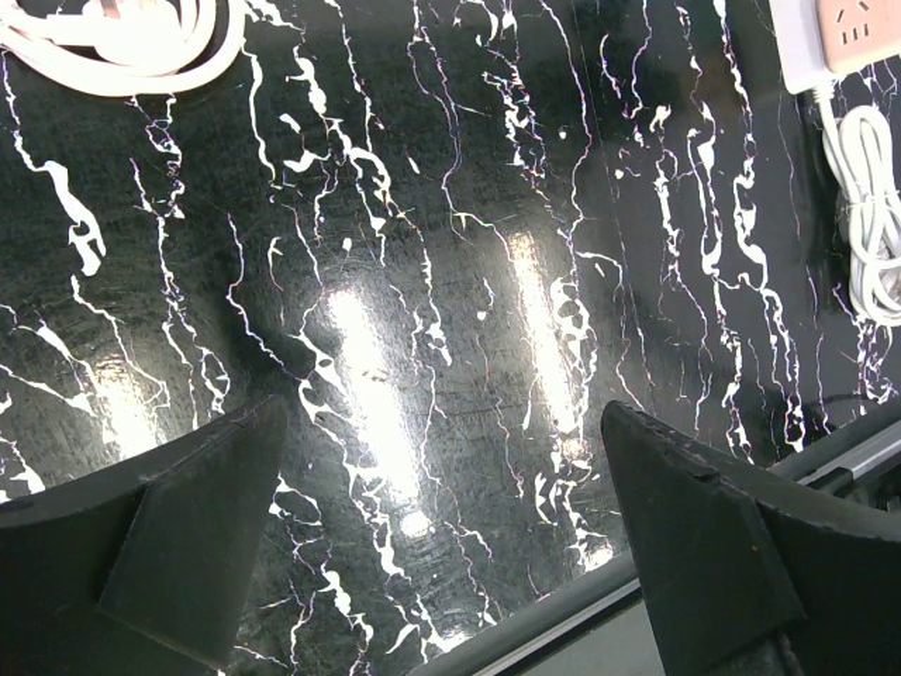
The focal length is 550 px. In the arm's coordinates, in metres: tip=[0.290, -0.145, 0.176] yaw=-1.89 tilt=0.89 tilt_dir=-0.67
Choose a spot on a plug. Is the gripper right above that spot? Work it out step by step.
Plug: pixel (859, 28)
Going straight down, the gripper lands at: (331, 364)
Gap right in the image ≈ 0.333 m
Gap up in the image ≈ 0.220 m
Image right, in the arm's axes = (cos(yaw), sin(yaw)) = (cos(-1.89), sin(-1.89)) = (-0.314, -0.949)
Image up, in the arm's axes = (-sin(yaw), cos(yaw)) = (0.949, -0.314)
Move = gap right * image right + gap up * image up = 0.333 * (-0.314, -0.949) + 0.220 * (0.949, -0.314) = (0.104, -0.385) m
Goal = tip + move = (0.290, -0.145) + (0.104, -0.385) = (0.394, -0.530) m
Length of the move = sqrt(0.104^2 + (-0.385)^2) = 0.399 m
Lined up (within 0.02 m)? 0.399 >= 0.02, so no
